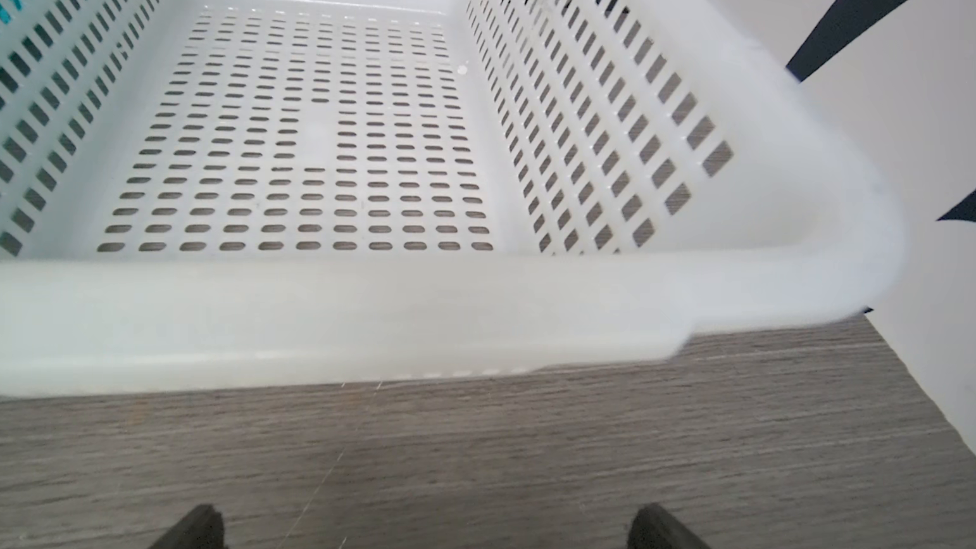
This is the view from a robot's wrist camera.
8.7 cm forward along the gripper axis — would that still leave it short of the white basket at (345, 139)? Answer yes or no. yes
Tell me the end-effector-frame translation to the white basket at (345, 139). 50 mm to the left, 50 mm up and 172 mm forward
